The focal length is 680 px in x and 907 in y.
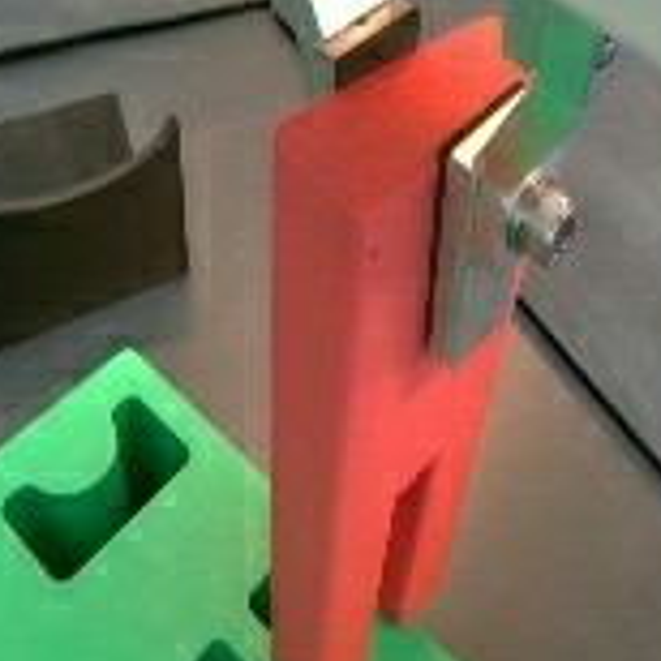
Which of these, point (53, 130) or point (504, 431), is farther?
point (53, 130)

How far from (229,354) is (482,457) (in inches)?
5.63

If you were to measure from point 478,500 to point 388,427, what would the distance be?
0.191m

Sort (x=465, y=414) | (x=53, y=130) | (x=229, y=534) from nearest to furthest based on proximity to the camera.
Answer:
(x=465, y=414)
(x=229, y=534)
(x=53, y=130)

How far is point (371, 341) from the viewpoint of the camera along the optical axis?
0.131m

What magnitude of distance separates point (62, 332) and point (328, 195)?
0.969ft

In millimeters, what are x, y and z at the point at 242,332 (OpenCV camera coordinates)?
(-49, 1, 384)

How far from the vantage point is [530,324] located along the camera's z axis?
1.334ft

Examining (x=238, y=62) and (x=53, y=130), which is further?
(x=238, y=62)

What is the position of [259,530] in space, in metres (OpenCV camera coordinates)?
(-0.026, 0.056, 0.250)

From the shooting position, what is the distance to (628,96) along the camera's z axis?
40.0cm

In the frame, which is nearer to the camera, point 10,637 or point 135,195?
point 10,637

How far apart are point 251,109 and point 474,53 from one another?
39.3cm

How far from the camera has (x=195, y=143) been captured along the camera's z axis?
48.8 cm

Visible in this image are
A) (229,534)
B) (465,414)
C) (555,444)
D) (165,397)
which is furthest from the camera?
(555,444)

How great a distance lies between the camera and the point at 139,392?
0.932 ft

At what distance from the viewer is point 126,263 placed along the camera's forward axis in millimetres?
381

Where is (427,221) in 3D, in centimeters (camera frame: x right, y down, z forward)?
(1.8, -1.5, 12.7)

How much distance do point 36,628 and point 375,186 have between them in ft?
0.576

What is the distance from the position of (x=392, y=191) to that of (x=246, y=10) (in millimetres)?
541

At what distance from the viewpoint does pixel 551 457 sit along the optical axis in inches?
13.65

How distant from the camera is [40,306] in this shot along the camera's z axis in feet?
1.194

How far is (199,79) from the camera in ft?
1.770
